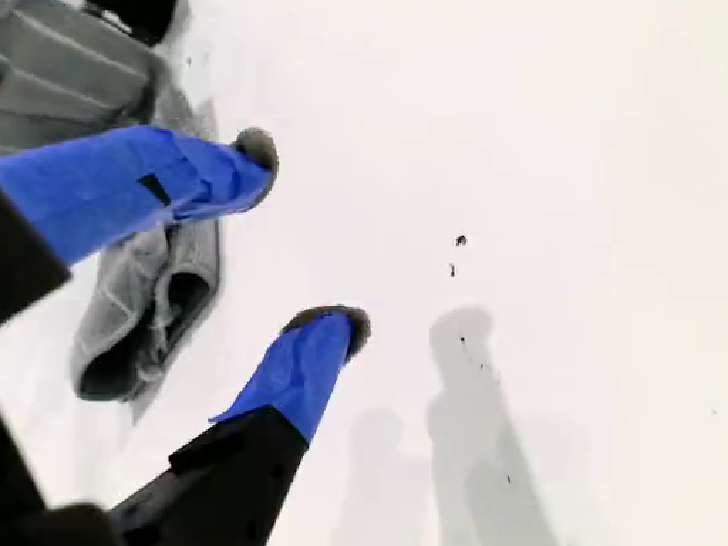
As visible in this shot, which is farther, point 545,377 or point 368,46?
point 368,46

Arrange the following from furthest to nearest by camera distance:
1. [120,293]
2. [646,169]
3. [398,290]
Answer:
[120,293] → [398,290] → [646,169]

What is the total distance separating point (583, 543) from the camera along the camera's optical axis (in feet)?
0.406

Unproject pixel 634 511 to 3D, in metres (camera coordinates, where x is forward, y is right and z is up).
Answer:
(0.118, 0.050, -0.044)

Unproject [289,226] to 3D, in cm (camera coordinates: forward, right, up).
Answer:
(25.6, -3.0, 1.8)

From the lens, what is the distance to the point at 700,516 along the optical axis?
0.359ft

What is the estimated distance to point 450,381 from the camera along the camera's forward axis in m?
0.165

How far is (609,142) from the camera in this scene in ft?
0.483

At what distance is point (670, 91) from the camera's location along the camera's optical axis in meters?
0.138

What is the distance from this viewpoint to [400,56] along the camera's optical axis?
228 millimetres

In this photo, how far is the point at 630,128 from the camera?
0.144 m

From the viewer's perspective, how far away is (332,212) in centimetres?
23.3

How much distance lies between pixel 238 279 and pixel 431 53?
0.411ft

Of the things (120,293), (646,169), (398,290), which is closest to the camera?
(646,169)

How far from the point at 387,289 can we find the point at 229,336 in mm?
97

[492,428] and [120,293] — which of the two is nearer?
[492,428]

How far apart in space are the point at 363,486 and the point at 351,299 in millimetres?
58

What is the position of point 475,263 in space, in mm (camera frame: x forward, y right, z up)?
(170, 30, 2)

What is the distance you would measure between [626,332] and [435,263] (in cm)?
6.3

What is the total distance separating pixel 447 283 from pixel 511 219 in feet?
0.083

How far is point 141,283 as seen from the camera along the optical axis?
278 millimetres

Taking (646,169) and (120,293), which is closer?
(646,169)

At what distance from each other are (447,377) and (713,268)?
7.0cm
